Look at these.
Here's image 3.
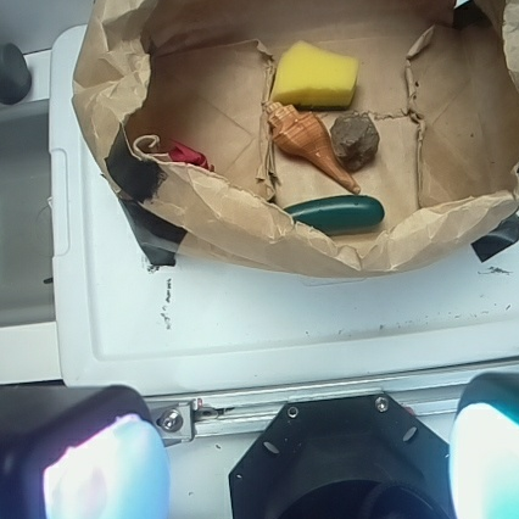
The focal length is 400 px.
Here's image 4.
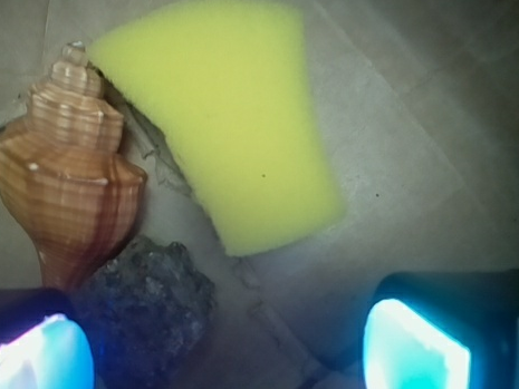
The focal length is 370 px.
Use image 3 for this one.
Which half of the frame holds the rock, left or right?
Right.

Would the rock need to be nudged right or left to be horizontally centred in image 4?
Right.

